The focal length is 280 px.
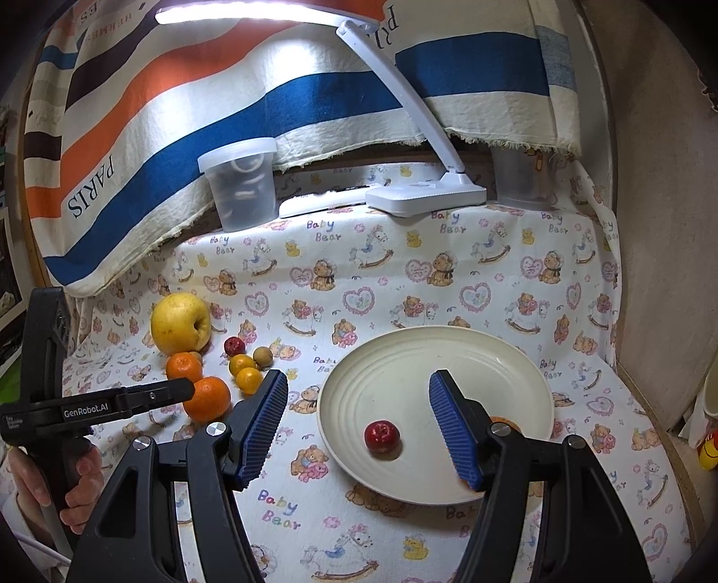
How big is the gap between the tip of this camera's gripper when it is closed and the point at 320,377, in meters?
0.158

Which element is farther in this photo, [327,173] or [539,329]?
[327,173]

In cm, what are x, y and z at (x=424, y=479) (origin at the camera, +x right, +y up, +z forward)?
(4.5, -12.3, 15.9)

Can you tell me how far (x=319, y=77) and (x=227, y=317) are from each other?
0.333 m

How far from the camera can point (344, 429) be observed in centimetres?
20.5

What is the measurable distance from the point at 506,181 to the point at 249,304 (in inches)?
14.06

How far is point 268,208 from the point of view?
0.317m

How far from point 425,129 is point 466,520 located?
0.362m

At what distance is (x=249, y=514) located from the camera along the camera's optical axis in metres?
0.141

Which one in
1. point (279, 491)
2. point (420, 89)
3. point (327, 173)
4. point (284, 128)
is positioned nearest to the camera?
point (279, 491)

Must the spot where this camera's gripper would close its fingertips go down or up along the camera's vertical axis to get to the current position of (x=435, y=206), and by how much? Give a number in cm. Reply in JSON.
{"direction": "up", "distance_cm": 13.4}

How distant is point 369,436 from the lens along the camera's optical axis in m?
0.184

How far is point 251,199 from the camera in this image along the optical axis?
0.296m

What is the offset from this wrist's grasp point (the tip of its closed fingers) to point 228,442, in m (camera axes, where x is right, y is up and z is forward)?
(-0.041, -0.006, -0.060)

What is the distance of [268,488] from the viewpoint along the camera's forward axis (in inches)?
6.43

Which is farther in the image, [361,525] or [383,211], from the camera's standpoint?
[383,211]

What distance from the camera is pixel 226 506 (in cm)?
4.5

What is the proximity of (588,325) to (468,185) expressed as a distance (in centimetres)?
23.4

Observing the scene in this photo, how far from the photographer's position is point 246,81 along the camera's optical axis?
261mm

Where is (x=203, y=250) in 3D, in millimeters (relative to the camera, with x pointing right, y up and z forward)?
(-201, 67, 310)

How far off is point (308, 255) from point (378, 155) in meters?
0.187

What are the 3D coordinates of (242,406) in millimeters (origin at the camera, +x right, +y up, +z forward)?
(-41, -37, 87)

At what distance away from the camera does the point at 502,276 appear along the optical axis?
27.4 cm

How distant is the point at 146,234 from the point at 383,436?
0.367 m

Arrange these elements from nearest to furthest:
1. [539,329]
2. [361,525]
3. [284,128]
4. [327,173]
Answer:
1. [361,525]
2. [539,329]
3. [284,128]
4. [327,173]

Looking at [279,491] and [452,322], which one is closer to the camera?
[279,491]

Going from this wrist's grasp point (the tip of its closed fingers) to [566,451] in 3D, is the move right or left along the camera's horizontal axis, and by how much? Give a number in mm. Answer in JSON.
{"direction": "right", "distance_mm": 62}
